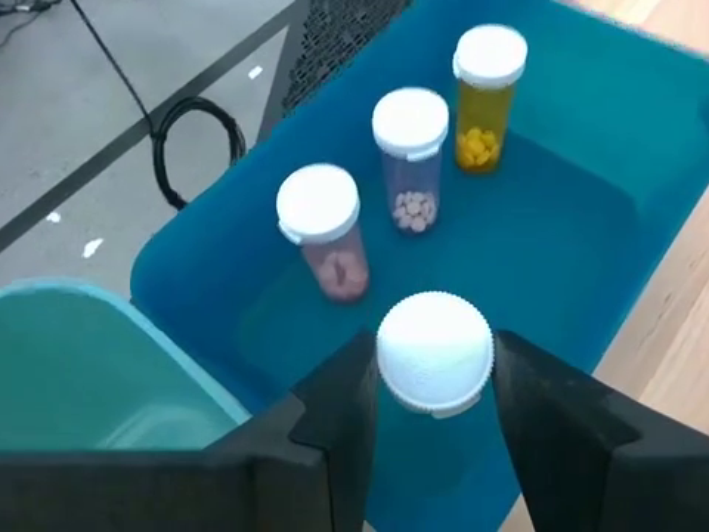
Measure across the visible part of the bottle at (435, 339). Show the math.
Physical span ≈ 2.7 cm
Opposite edges: (435, 291), (435, 417)
Apparent span = 417 − 291 = 126 px
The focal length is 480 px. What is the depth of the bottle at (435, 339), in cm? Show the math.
Depth = focal length × physical span / apparent span = 480 × 2.7 / 126 = 10.3 cm
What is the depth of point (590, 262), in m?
0.206
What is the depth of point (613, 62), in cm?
18.2
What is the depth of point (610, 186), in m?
0.221
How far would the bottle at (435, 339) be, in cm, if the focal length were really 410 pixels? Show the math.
Depth = focal length × physical span / apparent span = 410 × 2.7 / 126 = 8.8 cm
